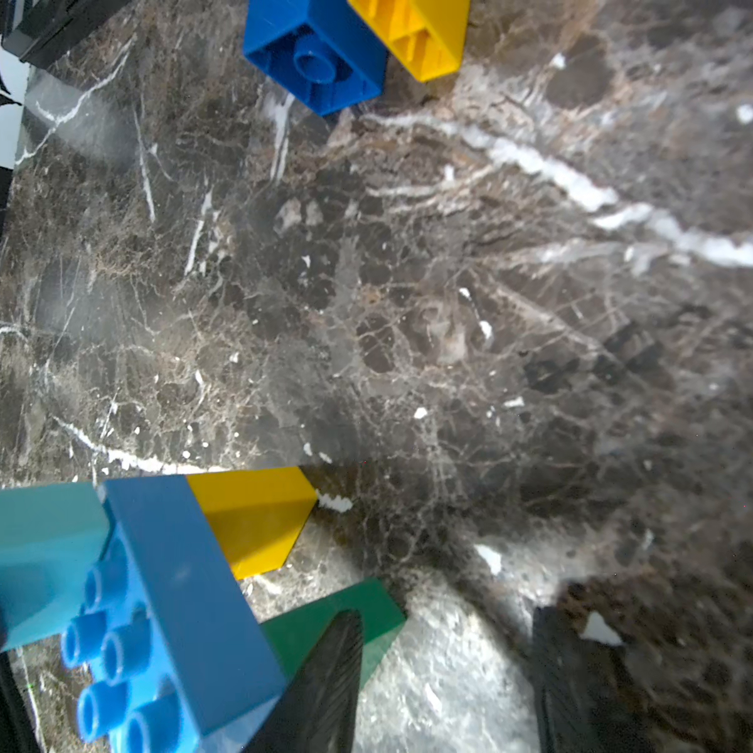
the green brick seen at (x=293, y=631) lateral offset from the fingertips (meters; use signs: + is left): 0.036
horizontal and vertical gripper correction for the blue brick seen at (x=310, y=42) (meters; positive means left and down): 0.041, -0.118
gripper-frame vertical shift to the green brick seen at (x=293, y=631) (meters; use signs: + is down): 0.008
approach-axis distance from the gripper tips to the blue brick seen at (x=310, y=42) (meters): 0.096
